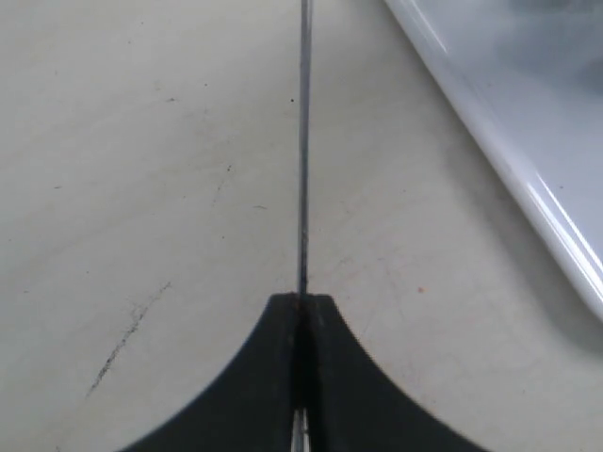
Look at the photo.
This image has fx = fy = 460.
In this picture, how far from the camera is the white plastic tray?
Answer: 24.1 cm.
